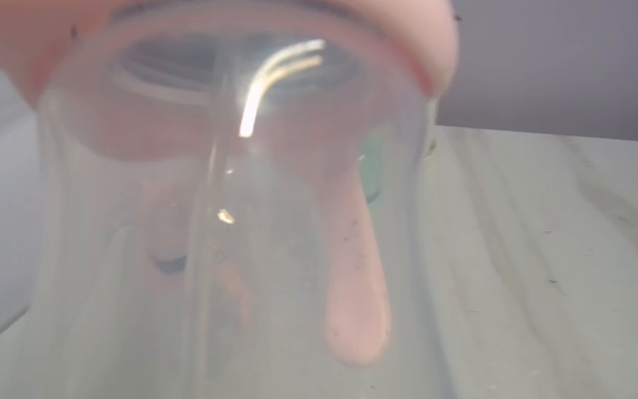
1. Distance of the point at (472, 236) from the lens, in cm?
49.2 cm
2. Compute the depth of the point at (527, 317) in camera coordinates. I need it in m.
0.401 m
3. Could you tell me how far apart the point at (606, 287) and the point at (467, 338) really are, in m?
0.143 m
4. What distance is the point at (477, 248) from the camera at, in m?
0.478 m
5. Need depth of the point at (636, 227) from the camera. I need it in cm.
48.5 cm
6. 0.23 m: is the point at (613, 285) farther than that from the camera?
yes
